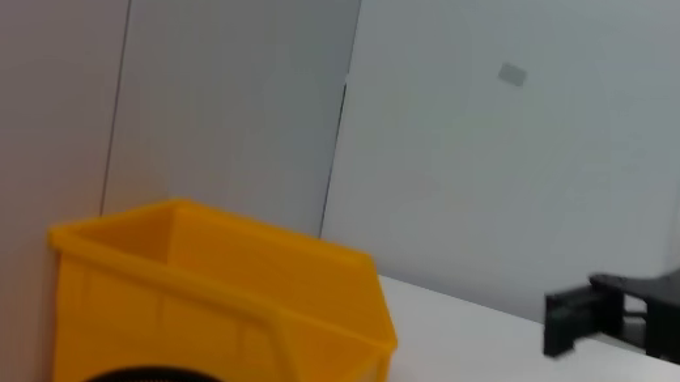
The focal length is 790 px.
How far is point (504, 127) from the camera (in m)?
0.943
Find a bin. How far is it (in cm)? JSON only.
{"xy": [222, 317], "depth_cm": 50.3}
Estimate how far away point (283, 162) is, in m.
0.872
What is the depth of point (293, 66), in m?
0.846
